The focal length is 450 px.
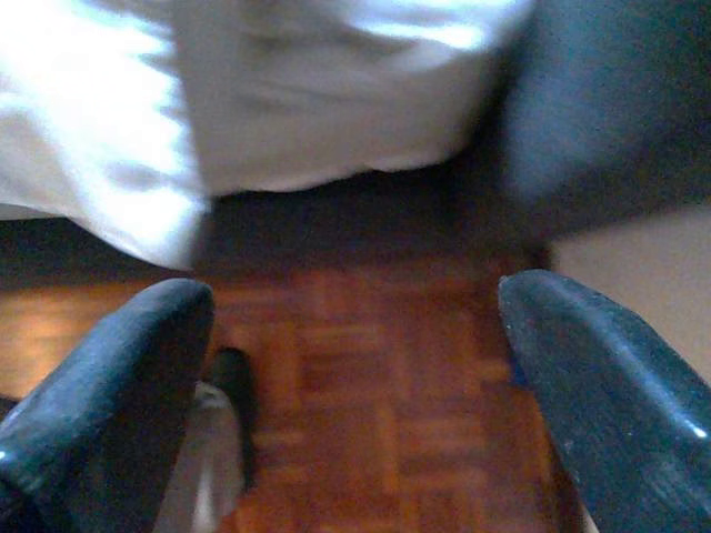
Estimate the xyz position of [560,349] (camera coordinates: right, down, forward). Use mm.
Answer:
(37, 16, 79)

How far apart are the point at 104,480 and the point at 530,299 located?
0.079m

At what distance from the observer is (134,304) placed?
0.077m

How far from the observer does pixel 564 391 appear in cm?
7.8

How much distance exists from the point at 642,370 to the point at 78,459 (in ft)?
0.244

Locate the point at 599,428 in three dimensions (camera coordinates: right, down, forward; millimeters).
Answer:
(39, 26, 68)

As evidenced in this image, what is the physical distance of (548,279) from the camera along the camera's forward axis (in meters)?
0.088

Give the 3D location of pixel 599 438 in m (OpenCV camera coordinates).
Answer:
(0.039, 0.028, 0.068)

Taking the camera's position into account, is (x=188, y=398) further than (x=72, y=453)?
Yes

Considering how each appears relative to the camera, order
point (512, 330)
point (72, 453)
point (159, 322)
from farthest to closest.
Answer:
1. point (512, 330)
2. point (159, 322)
3. point (72, 453)

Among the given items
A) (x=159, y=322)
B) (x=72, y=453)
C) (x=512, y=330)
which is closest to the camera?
(x=72, y=453)

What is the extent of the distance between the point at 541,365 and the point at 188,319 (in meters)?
0.070

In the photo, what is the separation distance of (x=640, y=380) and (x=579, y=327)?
15mm

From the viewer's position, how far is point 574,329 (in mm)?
75

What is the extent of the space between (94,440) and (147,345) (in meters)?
0.016

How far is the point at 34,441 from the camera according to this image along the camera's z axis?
53mm

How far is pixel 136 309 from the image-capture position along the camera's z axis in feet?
0.245

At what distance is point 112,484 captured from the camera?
0.061 meters

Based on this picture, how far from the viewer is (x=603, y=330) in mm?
68

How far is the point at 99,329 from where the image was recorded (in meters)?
0.069

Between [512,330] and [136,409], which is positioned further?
[512,330]

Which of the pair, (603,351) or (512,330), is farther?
(512,330)
